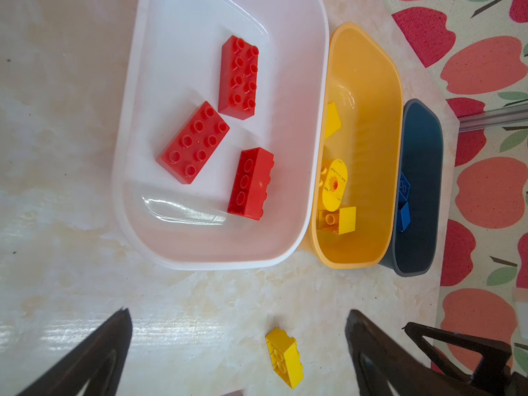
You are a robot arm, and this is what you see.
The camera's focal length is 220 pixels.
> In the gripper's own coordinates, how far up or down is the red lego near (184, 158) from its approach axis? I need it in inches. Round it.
It's 1 in up.
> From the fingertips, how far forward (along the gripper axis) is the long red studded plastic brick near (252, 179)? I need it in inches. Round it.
5 in from the fingertips.
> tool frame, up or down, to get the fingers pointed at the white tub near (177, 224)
Move down.
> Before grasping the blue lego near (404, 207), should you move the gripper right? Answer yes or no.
Yes.
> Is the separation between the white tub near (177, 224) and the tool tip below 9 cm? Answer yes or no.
No.
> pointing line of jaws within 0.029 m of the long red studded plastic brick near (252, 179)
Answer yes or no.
Yes.
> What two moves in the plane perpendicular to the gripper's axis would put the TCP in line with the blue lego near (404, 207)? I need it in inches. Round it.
Shift 11 in right and 4 in down.
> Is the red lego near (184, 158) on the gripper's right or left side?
My answer: left.
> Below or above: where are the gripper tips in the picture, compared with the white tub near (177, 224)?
In the picture, the gripper tips are below the white tub near (177, 224).
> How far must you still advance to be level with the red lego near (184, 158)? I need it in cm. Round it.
The red lego near (184, 158): 12 cm.
